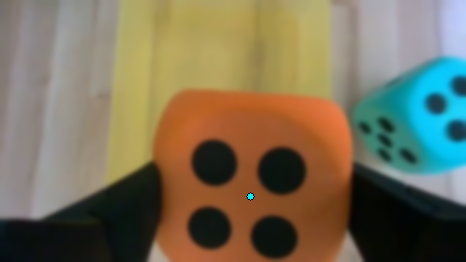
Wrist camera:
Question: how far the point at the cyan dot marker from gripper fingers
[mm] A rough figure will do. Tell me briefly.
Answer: 23 mm from the fingertips.

